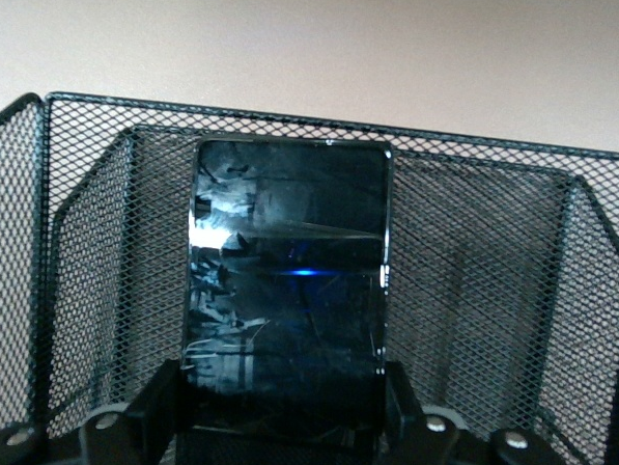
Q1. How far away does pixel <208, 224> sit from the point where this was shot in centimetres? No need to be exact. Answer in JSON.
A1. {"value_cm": 14}

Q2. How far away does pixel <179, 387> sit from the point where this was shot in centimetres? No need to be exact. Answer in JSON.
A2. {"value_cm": 14}

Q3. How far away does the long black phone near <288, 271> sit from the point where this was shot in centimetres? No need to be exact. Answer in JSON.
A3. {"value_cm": 14}

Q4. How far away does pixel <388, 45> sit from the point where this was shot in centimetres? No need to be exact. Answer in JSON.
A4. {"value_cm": 21}

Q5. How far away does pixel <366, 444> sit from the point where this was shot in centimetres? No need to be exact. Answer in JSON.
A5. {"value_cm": 14}

